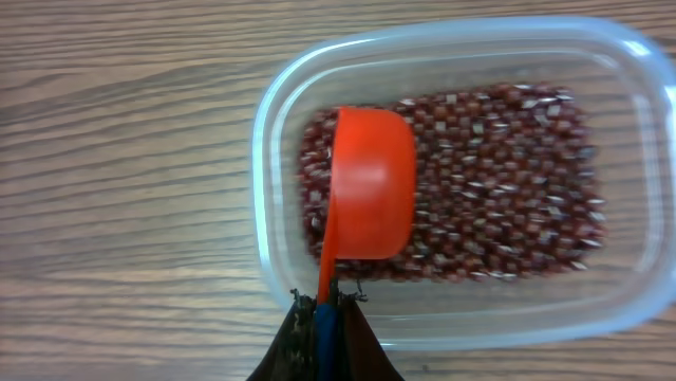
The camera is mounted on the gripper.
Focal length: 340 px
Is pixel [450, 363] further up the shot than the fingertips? no
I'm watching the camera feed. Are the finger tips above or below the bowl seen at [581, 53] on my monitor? below
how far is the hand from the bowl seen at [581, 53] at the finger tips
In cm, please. 13.4 cm
